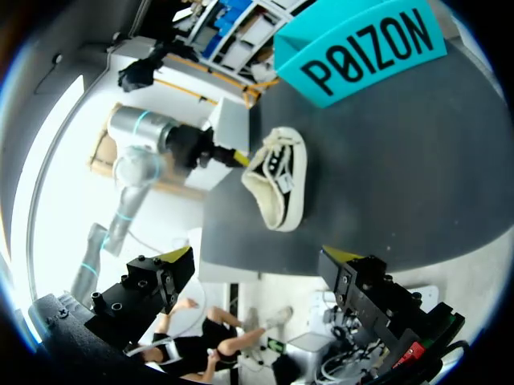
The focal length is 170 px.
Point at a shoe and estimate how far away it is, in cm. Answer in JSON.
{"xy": [279, 179], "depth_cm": 33.5}
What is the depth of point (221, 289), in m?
1.650
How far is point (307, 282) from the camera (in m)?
1.048
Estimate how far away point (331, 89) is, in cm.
29.8
